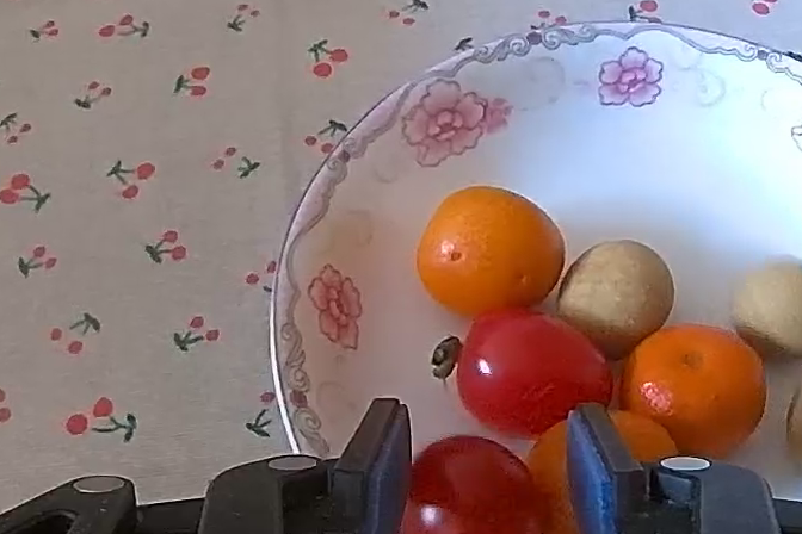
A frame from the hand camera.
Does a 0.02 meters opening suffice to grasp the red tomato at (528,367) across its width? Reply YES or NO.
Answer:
NO.
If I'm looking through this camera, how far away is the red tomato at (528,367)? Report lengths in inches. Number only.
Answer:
7.7
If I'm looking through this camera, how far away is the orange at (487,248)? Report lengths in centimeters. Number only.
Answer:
21.5
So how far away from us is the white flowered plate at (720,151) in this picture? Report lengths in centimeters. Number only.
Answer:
26.2
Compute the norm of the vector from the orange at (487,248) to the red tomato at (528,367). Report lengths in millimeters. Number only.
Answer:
34
